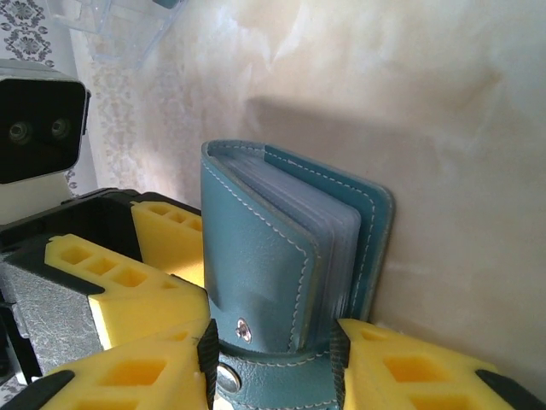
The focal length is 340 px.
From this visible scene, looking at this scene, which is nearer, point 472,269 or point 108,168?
point 472,269

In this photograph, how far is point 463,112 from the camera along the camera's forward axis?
6.7cm

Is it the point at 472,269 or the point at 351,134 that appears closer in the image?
the point at 472,269

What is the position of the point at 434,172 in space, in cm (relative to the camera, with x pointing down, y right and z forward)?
(-0.8, 3.6, 7.5)

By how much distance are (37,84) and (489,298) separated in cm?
16.3

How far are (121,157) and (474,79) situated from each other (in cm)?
39.8

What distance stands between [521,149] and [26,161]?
167 millimetres

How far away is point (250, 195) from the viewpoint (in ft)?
0.299

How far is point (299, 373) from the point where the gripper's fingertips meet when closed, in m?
0.013

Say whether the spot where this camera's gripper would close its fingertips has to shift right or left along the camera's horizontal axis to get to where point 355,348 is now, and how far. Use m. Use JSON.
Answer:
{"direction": "right", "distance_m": 0.017}

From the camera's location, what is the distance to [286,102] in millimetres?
115

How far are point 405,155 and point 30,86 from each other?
5.38 inches

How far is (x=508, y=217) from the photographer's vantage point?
6.4 cm

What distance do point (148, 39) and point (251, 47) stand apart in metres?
0.138

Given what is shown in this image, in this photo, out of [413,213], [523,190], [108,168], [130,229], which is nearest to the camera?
[523,190]

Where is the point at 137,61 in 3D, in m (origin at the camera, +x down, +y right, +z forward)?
(-0.116, -0.107, 0.263)

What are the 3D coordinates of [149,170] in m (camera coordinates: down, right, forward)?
(-0.033, -0.108, 0.292)

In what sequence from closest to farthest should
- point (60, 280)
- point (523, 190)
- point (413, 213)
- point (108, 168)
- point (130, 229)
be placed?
point (523, 190)
point (413, 213)
point (60, 280)
point (130, 229)
point (108, 168)

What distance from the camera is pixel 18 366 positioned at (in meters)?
0.136

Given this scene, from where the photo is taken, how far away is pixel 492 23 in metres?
0.060

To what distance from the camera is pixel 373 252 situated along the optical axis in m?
0.090

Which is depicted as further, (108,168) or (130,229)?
(108,168)

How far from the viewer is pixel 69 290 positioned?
108 mm

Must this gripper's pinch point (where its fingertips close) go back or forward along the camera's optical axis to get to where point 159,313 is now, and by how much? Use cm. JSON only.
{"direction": "forward", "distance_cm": 2.3}

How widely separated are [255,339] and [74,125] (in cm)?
12.8

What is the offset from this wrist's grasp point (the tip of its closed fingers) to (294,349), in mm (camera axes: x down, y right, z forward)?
(3, 5, -2)

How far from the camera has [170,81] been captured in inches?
8.24
